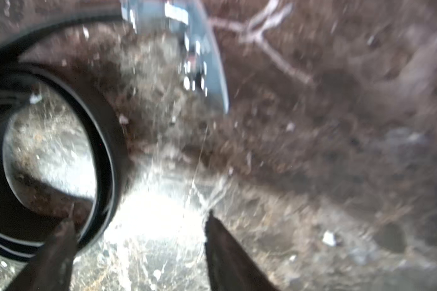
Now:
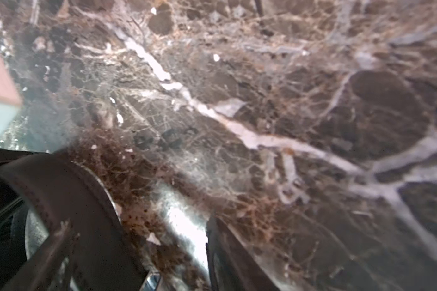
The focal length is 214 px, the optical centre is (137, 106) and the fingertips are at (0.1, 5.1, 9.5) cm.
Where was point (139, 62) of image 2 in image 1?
out of view
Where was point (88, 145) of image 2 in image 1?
[58, 64]
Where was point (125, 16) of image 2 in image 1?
out of view
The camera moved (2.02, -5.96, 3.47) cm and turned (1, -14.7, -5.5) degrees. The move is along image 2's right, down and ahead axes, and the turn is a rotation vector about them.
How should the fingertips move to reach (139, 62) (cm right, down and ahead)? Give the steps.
Same point in image 1: out of view, so can't triangulate
Depth by eye ≈ 13.3 cm
Right of the camera ≈ 0.1 cm
Down from the camera ≈ -2.5 cm
From the fingertips = (right, down, depth) - fingertips = (0.1, -2.5, 13.3) - (0.1, 5.1, 9.5) = (0.0, -7.6, 3.8) cm
Between the fingers? no
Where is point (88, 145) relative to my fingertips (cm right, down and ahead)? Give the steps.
Same point in image 1: (58, 64)
Lens distortion: small
Without the rotation = (58, 64) rotated by (-1, 14.7, 5.5) degrees = (120, 66)
Shift in y = 66 - 145 = -79 px
Pixels from centre = 66 - 106 = -40 px
Depth = (focal length * move down - pixels from centre * move ahead) / shift = (214 * (-5.96) - (-40) * 3.47) / (-79) = (-1275.44 - (-138.8)) / (-79) = -1136.64 / (-79) = 14.4 cm
Right of the camera = (x - centre x) * depth / focal length = (88 - 137) * 14.4 / 214 = -3.3 cm
Down from the camera = (y - centre y) * depth / focal length = (145 - 106) * 14.4 / 214 = 2.6 cm
From the fingertips = (right, down, depth) - fingertips = (-3.3, 2.6, 14.4) - (0.1, 5.1, 9.5) = (-3.4, -2.5, 4.9) cm
Between the fingers? no
